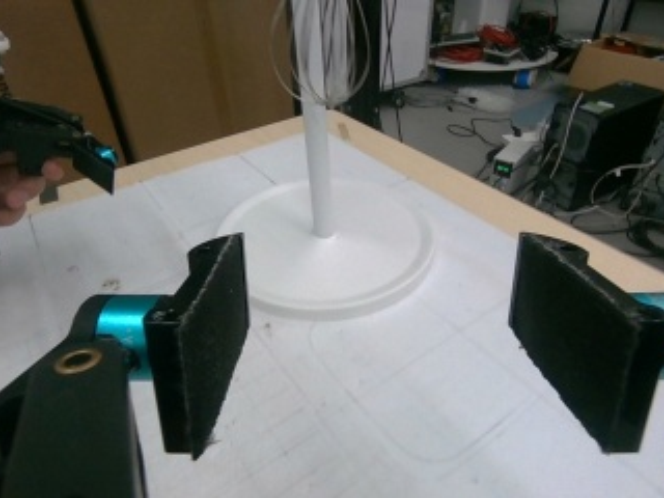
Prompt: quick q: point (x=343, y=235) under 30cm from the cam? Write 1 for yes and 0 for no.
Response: 0

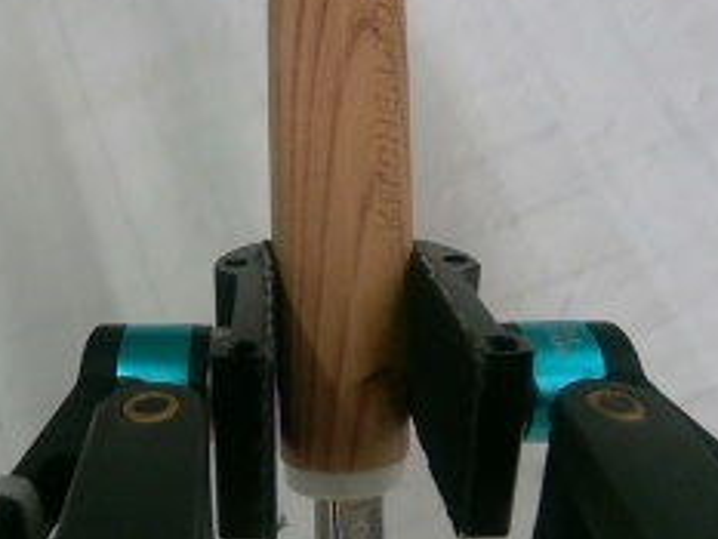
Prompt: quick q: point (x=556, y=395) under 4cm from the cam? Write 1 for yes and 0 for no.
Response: 0

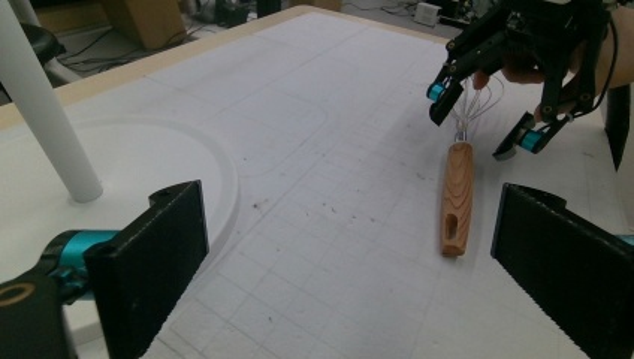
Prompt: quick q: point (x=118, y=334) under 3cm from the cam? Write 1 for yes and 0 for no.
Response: 0

